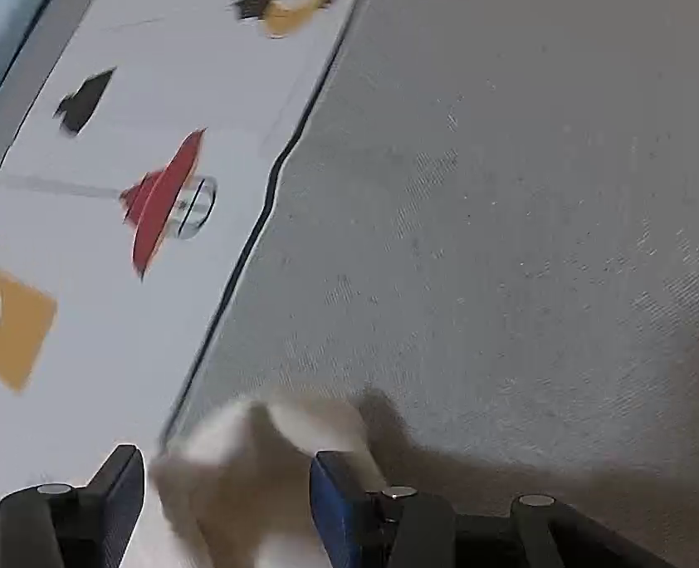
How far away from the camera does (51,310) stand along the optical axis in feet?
1.020

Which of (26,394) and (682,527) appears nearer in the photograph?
(682,527)

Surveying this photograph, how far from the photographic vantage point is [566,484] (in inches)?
5.99

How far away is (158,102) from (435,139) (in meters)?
0.186

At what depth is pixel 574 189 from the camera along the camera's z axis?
0.184 metres

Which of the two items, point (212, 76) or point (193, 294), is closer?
point (193, 294)

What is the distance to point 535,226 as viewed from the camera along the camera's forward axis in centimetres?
18.7

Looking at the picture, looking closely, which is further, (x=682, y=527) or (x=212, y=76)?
(x=212, y=76)

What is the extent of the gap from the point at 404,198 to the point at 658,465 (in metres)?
0.123

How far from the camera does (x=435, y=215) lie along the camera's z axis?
207 mm

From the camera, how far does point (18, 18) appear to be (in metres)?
0.534

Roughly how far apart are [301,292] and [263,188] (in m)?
0.057

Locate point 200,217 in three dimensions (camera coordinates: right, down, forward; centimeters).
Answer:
(-6.6, -3.0, 27.2)

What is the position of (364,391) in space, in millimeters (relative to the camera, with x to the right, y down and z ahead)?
(5, 34, 196)

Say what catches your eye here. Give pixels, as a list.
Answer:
- cuff [274, 458]

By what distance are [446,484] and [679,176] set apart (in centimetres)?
11.4

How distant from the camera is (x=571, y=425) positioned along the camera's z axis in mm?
158

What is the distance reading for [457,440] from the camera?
0.570 ft
